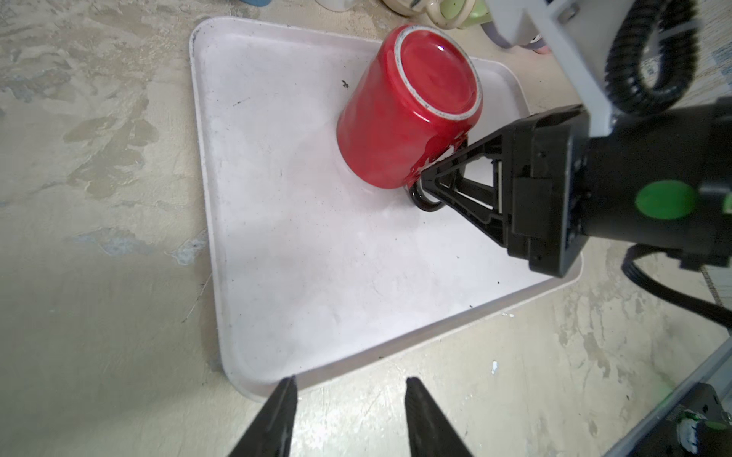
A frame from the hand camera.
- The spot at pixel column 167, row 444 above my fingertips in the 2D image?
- No.
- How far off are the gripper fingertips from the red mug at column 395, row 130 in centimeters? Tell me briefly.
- Around 13 centimetres to the red mug at column 395, row 130.
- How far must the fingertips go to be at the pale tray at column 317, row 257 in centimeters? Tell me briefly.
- Approximately 10 centimetres.
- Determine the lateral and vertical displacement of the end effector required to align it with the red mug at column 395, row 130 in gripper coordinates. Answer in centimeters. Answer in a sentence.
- Shift 3 centimetres right and 6 centimetres up.
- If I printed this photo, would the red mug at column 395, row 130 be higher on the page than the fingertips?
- Yes.
